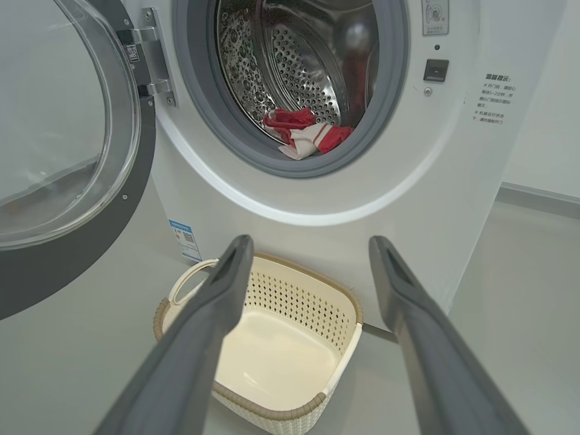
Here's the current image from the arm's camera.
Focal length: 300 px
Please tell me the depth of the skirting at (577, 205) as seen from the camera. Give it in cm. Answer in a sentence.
The skirting at (577, 205) lies at roughly 84.5 cm from the camera.
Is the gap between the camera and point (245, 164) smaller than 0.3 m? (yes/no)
no
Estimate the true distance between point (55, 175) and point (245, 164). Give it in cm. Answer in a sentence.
The real-world distance between point (55, 175) and point (245, 164) is approximately 24.6 cm.
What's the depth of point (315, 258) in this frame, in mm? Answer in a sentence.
The distance between the lens and point (315, 258) is 492 mm.
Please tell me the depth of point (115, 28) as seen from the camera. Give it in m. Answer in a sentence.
In this image, the depth of point (115, 28) is roughly 0.368 m.
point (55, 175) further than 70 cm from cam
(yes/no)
no
